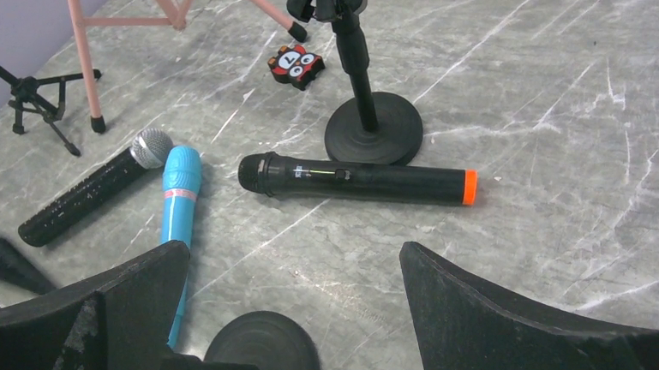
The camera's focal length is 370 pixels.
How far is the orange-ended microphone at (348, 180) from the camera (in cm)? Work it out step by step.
Actual size: about 23.8 cm
Endpoints: (238, 171), (476, 192)
Size in pixels = sqrt((476 - 238)^2 + (192 - 171)^2) = 239 px
Depth = focal length * actual size / size in pixels = 370 * 23.8 / 239 = 36.8 cm
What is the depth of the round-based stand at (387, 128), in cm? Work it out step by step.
Actual size: about 10.7 cm
Endpoints: (327, 124), (422, 131)
Size in pixels = sqrt((422 - 327)^2 + (131 - 124)^2) = 95 px
Depth = focal length * actual size / size in pixels = 370 * 10.7 / 95 = 41.7 cm
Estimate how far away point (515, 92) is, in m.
0.397
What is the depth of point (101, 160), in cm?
55.4
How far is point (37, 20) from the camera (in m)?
0.730
